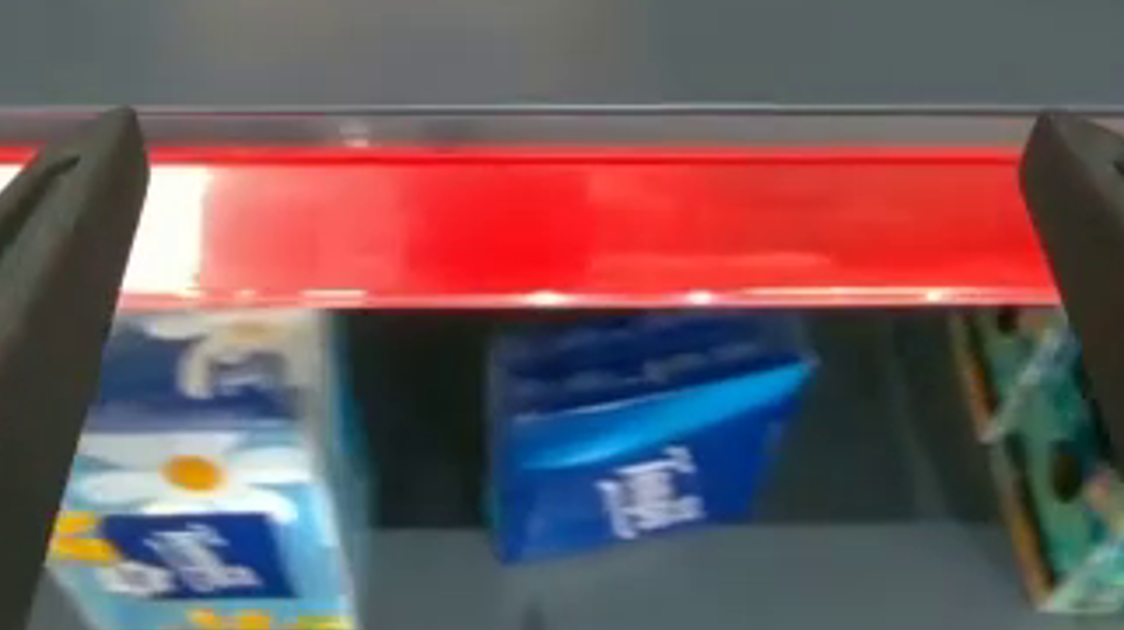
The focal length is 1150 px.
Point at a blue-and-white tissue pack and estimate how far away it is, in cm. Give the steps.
Pixel: (639, 400)
Endpoints: (490, 449), (792, 406)
Apparent size = √((792 - 490)² + (449 - 406)²) = 305 px
Real size ≈ 14.7 cm
Distance = focal length × real size / apparent size = 1150 × 14.7 / 305 = 55.4 cm
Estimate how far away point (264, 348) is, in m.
0.476
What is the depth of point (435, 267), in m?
0.281
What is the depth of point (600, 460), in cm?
55.1
